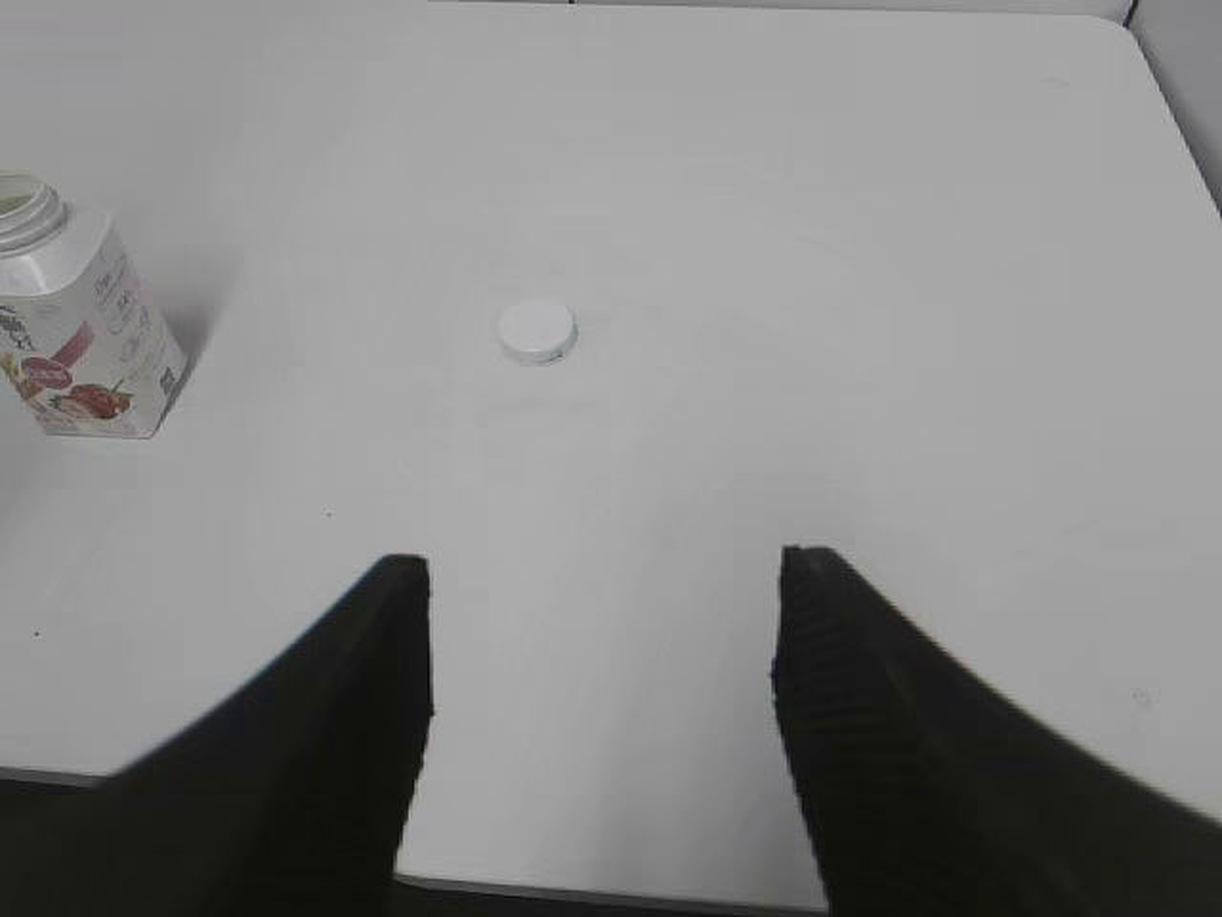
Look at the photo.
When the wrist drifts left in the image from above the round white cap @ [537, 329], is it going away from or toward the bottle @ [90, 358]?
toward
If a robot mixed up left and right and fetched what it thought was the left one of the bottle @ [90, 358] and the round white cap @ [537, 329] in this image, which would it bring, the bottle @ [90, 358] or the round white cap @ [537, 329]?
the round white cap
